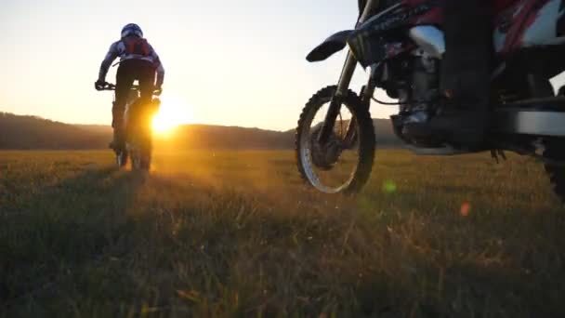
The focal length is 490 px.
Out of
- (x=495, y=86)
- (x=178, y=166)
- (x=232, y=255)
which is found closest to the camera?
(x=232, y=255)

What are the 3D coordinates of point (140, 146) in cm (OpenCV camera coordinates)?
(-236, -21, 819)

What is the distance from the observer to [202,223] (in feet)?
8.79

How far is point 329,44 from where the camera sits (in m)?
4.81

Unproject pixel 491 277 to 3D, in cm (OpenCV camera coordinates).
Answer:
(79, 45, 186)

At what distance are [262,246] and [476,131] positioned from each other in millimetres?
1457

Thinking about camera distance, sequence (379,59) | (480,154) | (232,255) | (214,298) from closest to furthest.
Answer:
(214,298) < (232,255) < (379,59) < (480,154)

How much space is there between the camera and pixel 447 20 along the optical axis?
3033 mm

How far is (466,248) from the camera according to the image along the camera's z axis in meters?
2.31

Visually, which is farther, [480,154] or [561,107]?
[480,154]

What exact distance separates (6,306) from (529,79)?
9.37 feet

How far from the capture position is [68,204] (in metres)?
3.58

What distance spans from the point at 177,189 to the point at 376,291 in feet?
12.0

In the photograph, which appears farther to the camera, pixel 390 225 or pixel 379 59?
pixel 379 59

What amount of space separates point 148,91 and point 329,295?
722cm

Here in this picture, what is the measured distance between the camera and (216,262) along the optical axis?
6.73 feet

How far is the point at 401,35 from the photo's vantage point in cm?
398

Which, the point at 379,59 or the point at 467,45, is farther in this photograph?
the point at 379,59

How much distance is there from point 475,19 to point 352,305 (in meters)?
2.11

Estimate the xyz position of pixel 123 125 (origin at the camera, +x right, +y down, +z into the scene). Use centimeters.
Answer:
(-274, -57, 846)

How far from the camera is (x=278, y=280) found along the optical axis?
1737 mm

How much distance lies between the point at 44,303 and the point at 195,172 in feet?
22.7

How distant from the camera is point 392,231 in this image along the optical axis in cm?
251
